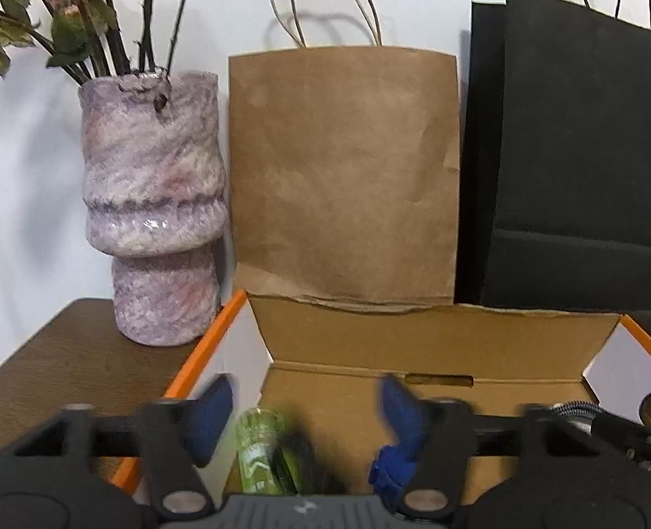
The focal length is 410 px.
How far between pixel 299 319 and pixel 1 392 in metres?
0.28

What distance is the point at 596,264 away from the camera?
30.4cm

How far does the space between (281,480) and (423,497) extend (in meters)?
0.16

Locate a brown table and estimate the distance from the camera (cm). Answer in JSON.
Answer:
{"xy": [50, 347], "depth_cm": 33.9}

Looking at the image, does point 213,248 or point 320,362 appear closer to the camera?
point 320,362

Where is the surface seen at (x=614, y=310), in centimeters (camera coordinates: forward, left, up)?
(31.6, -27.2, -3.9)

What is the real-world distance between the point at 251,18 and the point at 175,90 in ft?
0.46

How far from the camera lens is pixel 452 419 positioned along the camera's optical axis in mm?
90

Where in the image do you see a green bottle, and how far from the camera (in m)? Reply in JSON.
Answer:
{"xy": [263, 444], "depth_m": 0.213}

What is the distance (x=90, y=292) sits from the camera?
471 mm

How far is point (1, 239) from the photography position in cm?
45.4

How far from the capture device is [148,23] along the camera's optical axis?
0.24 meters

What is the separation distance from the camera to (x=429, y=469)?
2.71 inches

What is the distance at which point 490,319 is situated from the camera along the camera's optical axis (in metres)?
0.30

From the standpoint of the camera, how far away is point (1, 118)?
39.3 cm

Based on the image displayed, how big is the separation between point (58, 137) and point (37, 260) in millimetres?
174

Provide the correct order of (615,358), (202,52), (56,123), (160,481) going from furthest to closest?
(56,123), (202,52), (615,358), (160,481)

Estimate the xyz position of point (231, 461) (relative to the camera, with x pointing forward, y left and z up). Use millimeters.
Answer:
(226, 57, -119)

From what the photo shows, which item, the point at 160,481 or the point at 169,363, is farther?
the point at 169,363
